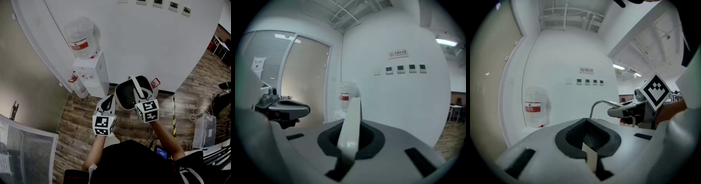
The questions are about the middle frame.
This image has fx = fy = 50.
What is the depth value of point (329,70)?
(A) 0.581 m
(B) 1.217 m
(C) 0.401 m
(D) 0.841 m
(B) 1.217 m

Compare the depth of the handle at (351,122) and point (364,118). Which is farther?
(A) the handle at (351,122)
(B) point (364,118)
(B) point (364,118)

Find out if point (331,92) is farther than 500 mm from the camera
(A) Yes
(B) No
(A) Yes

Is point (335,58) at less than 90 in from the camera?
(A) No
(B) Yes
(B) Yes

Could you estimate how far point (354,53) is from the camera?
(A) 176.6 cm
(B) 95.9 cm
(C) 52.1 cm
(B) 95.9 cm

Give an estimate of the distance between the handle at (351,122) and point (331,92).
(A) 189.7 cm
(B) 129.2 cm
(B) 129.2 cm

